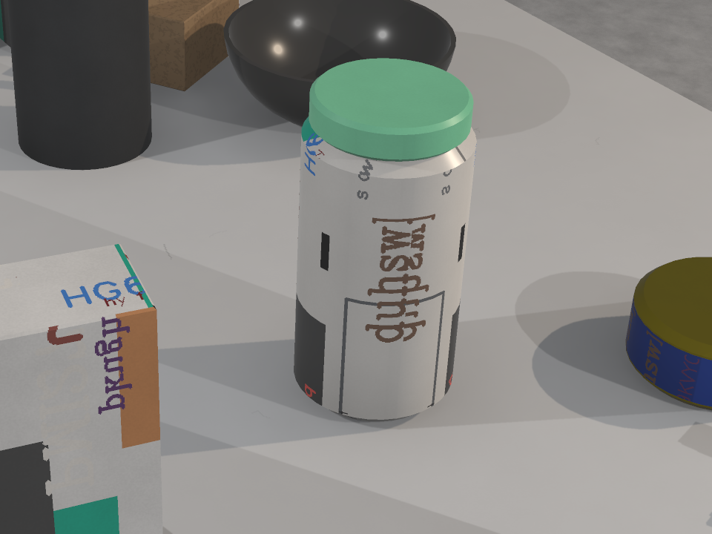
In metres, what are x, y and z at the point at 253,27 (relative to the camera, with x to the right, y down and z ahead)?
(-0.063, -0.147, 0.938)

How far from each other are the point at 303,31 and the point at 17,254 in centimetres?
26.9

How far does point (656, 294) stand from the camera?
2.342 ft

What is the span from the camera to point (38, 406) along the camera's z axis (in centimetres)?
45.6

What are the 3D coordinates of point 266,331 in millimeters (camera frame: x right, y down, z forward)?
(-43, 31, 734)

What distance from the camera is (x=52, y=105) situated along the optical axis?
83.5cm

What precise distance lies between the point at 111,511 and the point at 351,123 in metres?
0.191

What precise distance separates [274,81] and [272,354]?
0.663 feet

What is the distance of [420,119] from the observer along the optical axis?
1.991ft

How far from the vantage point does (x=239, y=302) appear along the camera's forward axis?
754 mm

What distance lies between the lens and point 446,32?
91.9 cm

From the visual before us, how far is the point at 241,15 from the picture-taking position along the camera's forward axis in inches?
36.46

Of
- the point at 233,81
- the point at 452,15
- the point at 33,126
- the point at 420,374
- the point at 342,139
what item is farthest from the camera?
the point at 452,15

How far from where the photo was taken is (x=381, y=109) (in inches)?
24.10

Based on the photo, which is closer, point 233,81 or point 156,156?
point 156,156

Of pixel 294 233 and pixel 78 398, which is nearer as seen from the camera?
pixel 78 398

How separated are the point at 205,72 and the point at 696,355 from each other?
15.94 inches
